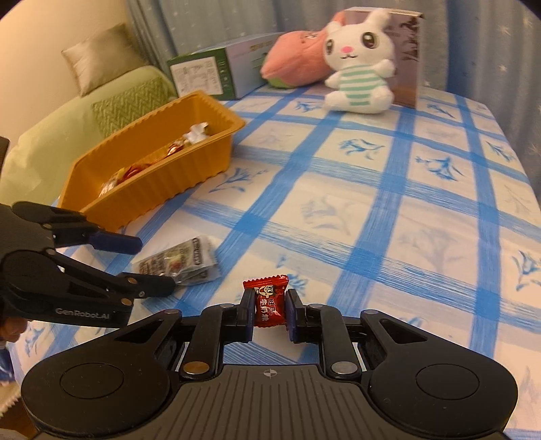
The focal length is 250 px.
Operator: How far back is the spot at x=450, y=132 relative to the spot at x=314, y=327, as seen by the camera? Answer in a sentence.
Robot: Relative to the spot at x=314, y=327, the spot at x=450, y=132 is further back by 21.0 cm.
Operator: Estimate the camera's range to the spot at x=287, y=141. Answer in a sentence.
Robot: Measured from the camera, the spot at x=287, y=141 is 34.1 cm away.
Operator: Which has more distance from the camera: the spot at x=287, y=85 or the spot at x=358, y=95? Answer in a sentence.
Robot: Between the spot at x=358, y=95 and the spot at x=287, y=85, the greater distance from the camera belongs to the spot at x=287, y=85.
